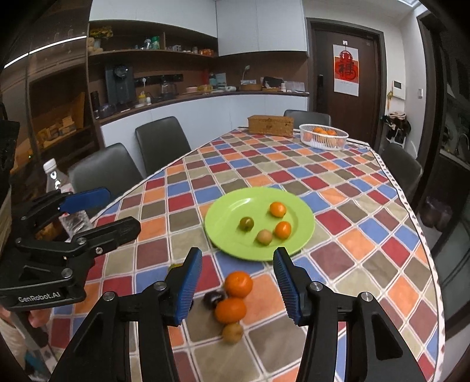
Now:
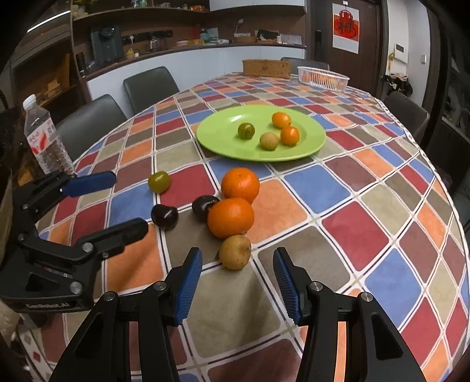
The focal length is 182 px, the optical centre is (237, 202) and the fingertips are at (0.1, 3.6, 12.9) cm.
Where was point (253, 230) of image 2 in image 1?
[246, 317]
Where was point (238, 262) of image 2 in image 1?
[234, 339]
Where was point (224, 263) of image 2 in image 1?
[225, 338]
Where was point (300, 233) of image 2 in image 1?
[280, 318]
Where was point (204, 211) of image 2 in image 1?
[212, 303]
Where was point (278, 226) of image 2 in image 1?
[264, 314]
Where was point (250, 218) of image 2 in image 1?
[244, 310]
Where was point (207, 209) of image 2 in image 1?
[214, 302]
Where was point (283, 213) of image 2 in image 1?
[269, 303]
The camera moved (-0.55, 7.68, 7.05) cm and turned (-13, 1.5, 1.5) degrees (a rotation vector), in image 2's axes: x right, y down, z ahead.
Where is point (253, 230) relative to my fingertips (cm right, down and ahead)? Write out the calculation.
Match in image 1: (246, 317)
Lens distortion: too large to triangulate
Depth by eye ≈ 17.2 cm
Right of the camera = (x - centre x) × depth / focal length = (253 - 237) × 17.2 / 182 = 1.5 cm
Down from the camera = (y - centre y) × depth / focal length = (230 - 202) × 17.2 / 182 = 2.6 cm
From the fingertips = (right, down, depth) - fingertips = (1.5, 2.6, 17.2) - (0.1, 3.6, 12.9) = (1.4, -1.0, 4.3) cm
If I closed now, would that point be between the fingertips? no
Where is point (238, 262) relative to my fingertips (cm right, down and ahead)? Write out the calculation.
Match in image 1: (234, 339)
Lens distortion: too large to triangulate
Depth by eye ≈ 13.3 cm
Right of the camera = (x - centre x) × depth / focal length = (238 - 237) × 13.3 / 182 = 0.1 cm
Down from the camera = (y - centre y) × depth / focal length = (262 - 202) × 13.3 / 182 = 4.4 cm
From the fingertips = (right, down, depth) - fingertips = (0.1, 4.4, 13.3) - (0.1, 3.6, 12.9) = (0.0, 0.8, 0.4) cm
If I closed now, would that point be between the fingertips? yes
